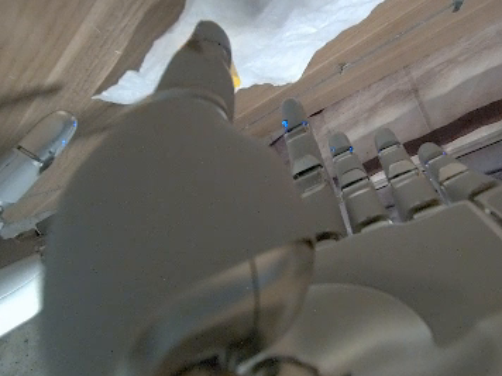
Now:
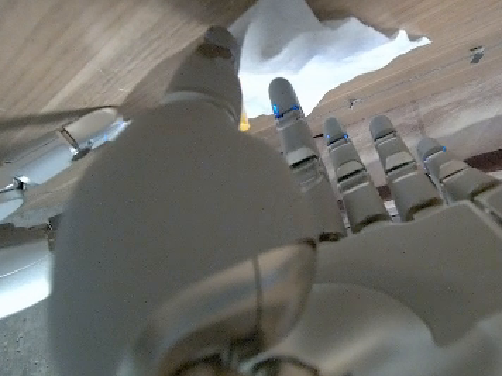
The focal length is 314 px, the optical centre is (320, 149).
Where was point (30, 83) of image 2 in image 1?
[34, 46]
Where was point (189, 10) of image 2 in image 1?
out of view
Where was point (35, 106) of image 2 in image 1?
[41, 74]
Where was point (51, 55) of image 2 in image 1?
[51, 11]
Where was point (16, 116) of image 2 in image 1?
[24, 86]
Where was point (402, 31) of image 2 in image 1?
out of view
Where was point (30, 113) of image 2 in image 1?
[37, 83]
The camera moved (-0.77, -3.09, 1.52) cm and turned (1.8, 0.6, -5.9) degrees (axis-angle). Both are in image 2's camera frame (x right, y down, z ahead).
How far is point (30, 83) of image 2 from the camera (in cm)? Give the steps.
Match in image 1: (34, 46)
Lens distortion: small, but non-square pixels can throw off triangulation
Estimated depth ≈ 14.8 cm
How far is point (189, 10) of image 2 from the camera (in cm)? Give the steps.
Match in image 1: out of view, so can't triangulate
Estimated depth ≈ 12.7 cm
